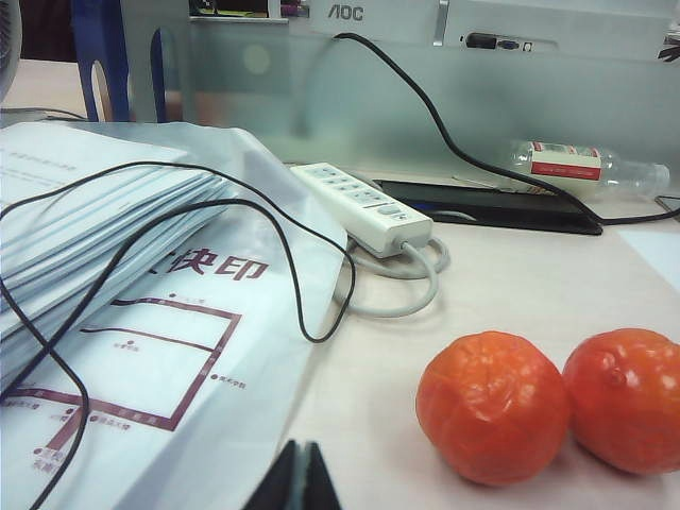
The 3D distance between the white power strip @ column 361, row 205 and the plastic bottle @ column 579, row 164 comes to 29.7 cm.
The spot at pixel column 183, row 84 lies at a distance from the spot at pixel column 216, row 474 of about 50.5 cm.
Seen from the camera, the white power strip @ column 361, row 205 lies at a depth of 46.6 cm.
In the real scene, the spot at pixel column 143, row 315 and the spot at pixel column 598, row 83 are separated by 57.9 cm, point to point.
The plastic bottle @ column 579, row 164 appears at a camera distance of 58.4 cm.
